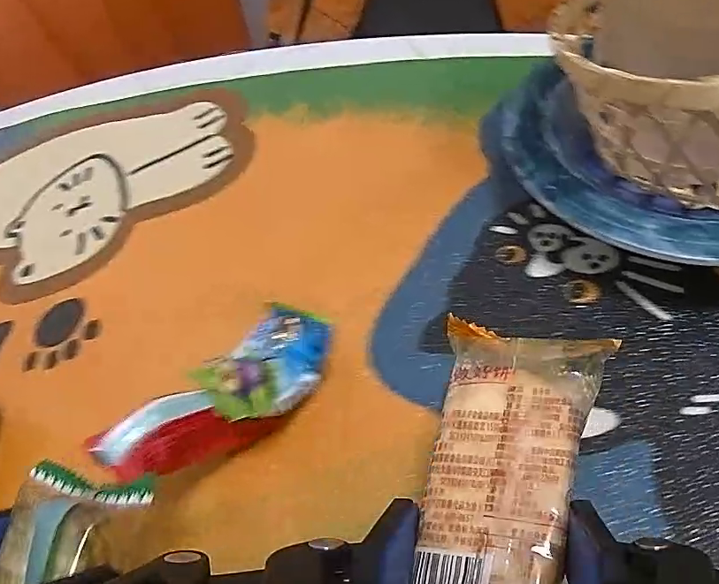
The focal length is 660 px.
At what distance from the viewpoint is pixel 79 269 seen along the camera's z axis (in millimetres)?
362

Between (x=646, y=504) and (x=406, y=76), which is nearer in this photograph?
(x=646, y=504)

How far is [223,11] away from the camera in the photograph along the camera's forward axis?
95.1 centimetres

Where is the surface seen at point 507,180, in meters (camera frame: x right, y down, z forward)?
(0.067, -0.052, 0.297)

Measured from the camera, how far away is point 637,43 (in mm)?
202

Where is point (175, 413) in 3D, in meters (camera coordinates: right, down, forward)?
(-0.066, 0.041, 0.224)

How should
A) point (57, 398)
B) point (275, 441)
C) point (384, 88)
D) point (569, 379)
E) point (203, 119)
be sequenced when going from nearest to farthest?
point (569, 379), point (275, 441), point (57, 398), point (384, 88), point (203, 119)

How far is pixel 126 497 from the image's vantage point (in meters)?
0.183

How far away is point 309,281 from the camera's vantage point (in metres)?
0.294

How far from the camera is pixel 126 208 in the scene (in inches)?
15.11

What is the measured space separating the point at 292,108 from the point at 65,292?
0.172 m

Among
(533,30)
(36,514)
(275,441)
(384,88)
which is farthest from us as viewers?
(533,30)

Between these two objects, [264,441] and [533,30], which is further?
[533,30]

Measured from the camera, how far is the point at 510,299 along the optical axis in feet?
0.835

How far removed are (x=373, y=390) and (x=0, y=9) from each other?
1061mm

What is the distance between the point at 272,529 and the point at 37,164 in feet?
1.260

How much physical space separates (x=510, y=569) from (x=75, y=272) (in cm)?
31.9

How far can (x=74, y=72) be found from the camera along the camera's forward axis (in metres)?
1.040

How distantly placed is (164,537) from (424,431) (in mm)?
110

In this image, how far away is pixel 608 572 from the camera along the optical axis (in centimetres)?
8.9

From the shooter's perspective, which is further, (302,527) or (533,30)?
(533,30)

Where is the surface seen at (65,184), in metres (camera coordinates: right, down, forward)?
(-0.212, -0.079, 0.435)

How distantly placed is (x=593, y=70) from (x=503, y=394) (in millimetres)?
121
